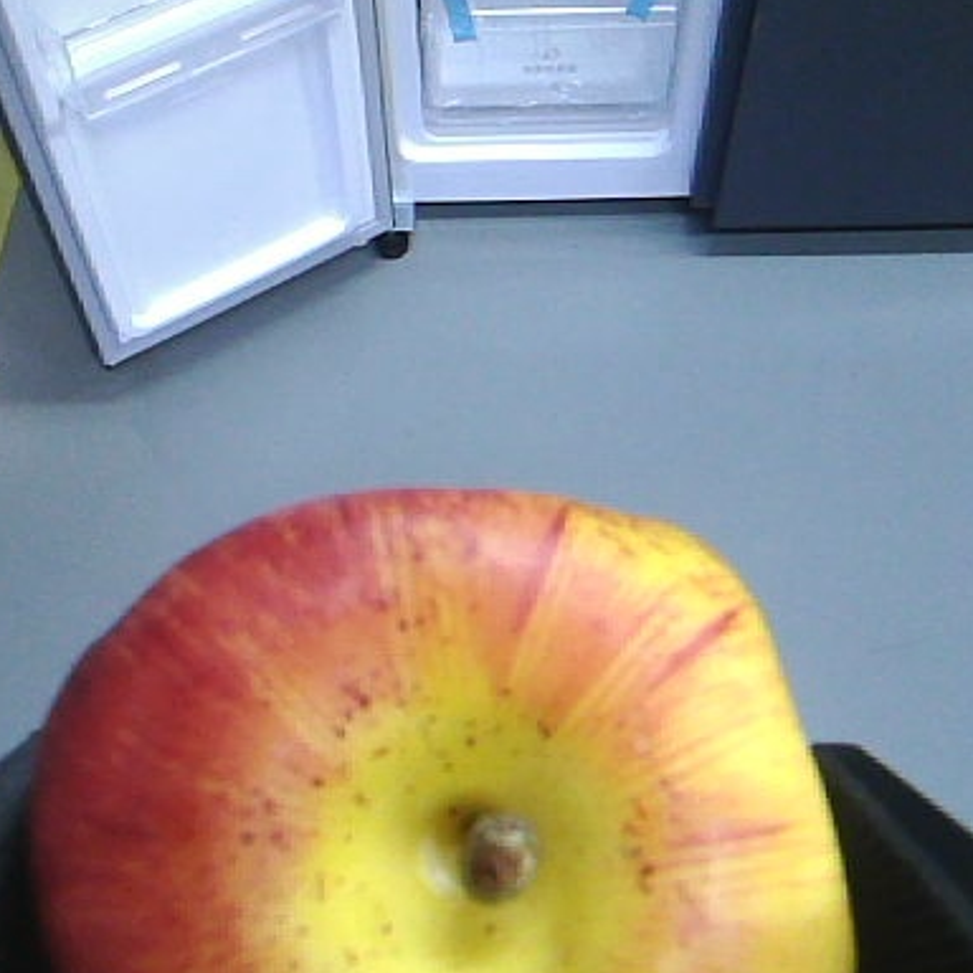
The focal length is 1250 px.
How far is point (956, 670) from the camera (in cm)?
120.0
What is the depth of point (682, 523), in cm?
130.0
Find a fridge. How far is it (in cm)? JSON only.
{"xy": [229, 117], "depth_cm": 124.8}
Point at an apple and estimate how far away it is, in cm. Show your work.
Pixel: (437, 852)
Opposite edges: (31, 826), (829, 826)
Size in the image = 829 − 31 = 798 px
Actual size ≈ 6.3 cm
Depth = focal length × actual size ÷ size in the image = 1250 × 6.3 ÷ 798 = 9.9 cm
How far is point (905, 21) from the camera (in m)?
1.253
